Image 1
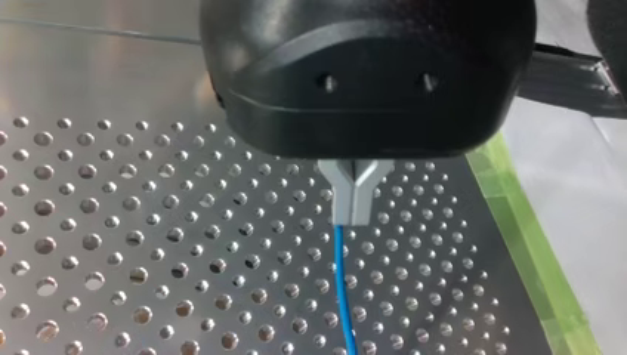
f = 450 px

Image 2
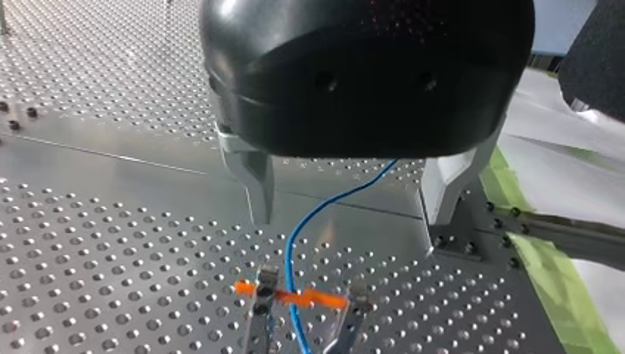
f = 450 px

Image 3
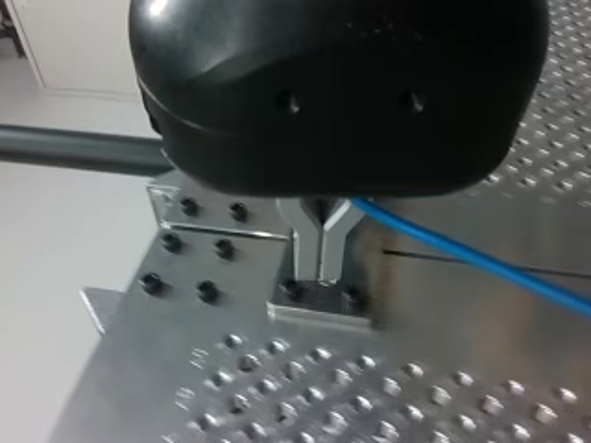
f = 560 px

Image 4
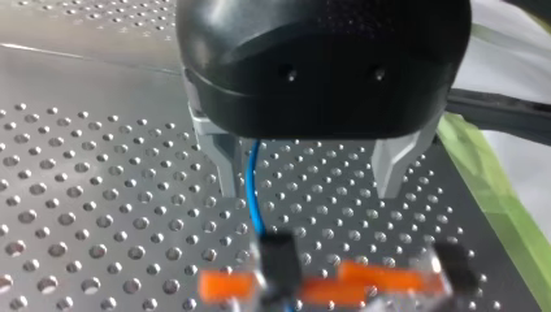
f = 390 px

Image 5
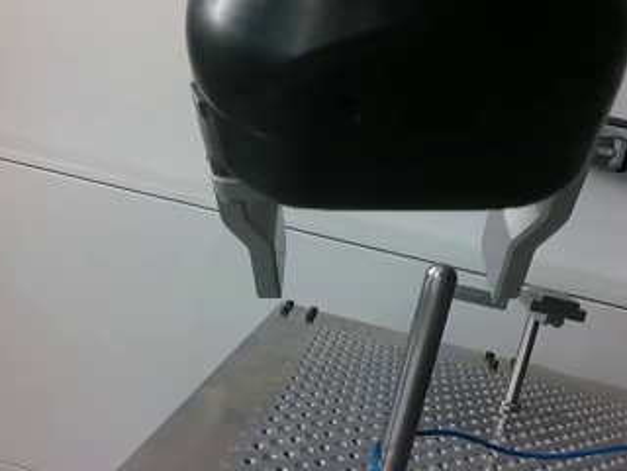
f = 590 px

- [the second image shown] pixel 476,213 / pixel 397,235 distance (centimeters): 12
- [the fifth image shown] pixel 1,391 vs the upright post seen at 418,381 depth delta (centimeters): 110
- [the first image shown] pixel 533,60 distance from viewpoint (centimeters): 51
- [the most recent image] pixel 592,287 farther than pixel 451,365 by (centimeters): 57
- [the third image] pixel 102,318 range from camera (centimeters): 28
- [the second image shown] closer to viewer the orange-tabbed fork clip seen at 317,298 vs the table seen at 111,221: orange-tabbed fork clip
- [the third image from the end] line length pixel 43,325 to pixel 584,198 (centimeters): 109
